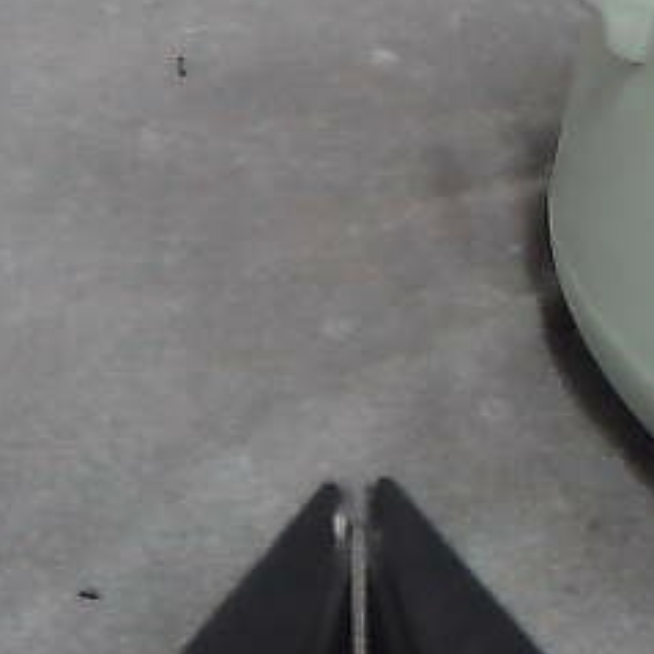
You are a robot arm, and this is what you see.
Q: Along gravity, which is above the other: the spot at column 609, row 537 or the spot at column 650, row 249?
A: the spot at column 650, row 249
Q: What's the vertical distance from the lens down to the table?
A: 8.2 inches
